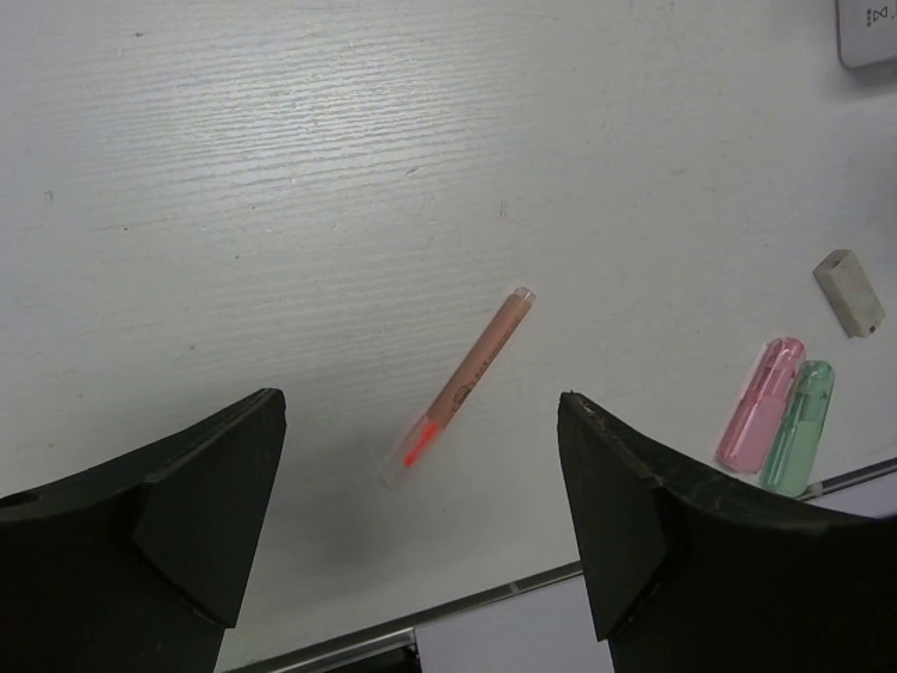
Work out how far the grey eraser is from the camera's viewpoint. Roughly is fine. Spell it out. thirty-two centimetres
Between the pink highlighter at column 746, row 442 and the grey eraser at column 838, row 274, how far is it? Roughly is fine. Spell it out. eleven centimetres
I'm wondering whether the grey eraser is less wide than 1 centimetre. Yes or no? no
